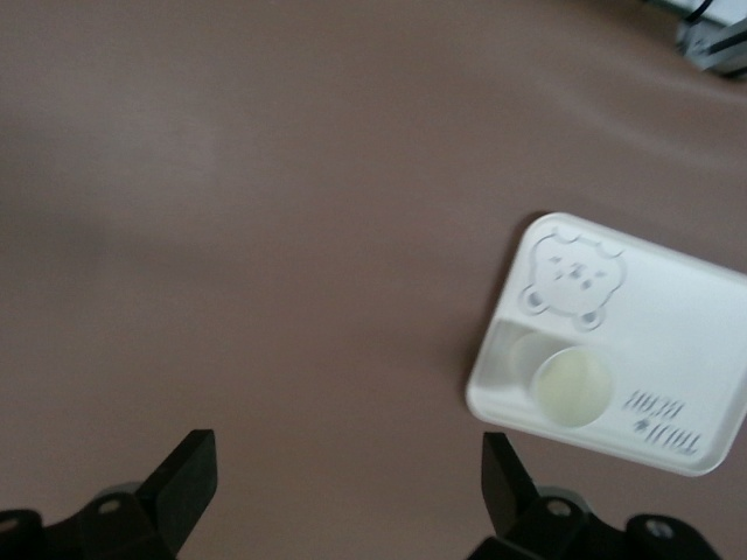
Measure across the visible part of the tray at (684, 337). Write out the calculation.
Actual size ≈ 22.7 cm
Opposite edges: (589, 448), (659, 246)
Size in the image = √((659 − 589)² + (448 − 246)²) = 214 px
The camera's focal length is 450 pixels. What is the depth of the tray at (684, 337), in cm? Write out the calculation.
Distance from the camera = focal length × actual size / size in the image = 450 × 22.7 / 214 = 47.7 cm
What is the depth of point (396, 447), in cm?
47.6
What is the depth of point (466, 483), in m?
0.491
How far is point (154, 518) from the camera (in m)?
0.112
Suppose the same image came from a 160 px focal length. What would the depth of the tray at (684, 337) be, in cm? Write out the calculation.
Distance from the camera = focal length × actual size / size in the image = 160 × 22.7 / 214 = 17.0 cm
